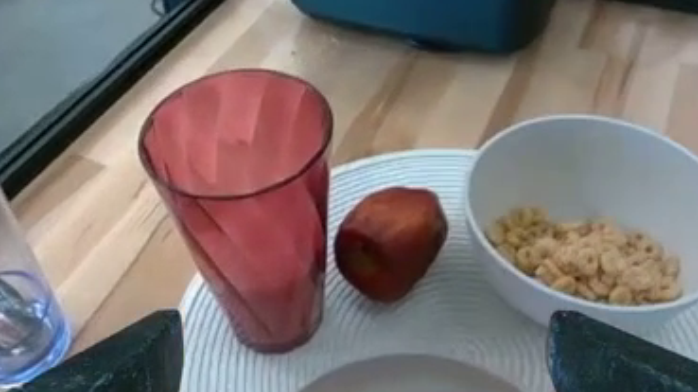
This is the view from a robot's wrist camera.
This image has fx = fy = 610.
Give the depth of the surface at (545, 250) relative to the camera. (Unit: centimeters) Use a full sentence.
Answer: The estimated depth of the surface at (545, 250) from the camera is 38 centimeters.
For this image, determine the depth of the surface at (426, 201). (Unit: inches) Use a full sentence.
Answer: The depth of the surface at (426, 201) is 15 inches.
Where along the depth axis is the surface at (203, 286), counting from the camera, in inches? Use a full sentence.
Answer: The distance between the lens and the surface at (203, 286) is 16 inches.
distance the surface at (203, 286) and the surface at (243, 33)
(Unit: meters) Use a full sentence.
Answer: The distance from the surface at (203, 286) to the surface at (243, 33) is 0.31 meters.
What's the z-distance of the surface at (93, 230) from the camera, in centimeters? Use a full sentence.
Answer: The depth of the surface at (93, 230) is 46 centimeters.
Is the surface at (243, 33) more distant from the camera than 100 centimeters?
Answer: No.
